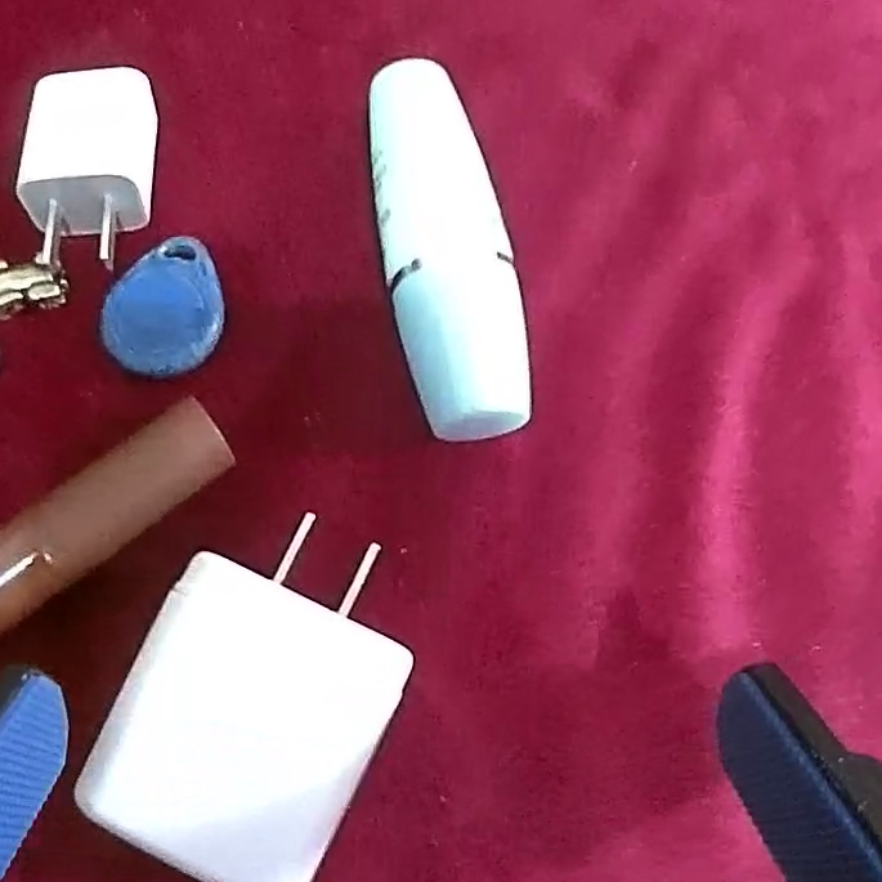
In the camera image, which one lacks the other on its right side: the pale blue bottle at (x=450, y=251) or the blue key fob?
The pale blue bottle
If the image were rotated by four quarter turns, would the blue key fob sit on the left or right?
Left
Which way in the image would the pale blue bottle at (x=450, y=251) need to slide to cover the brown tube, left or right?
Left
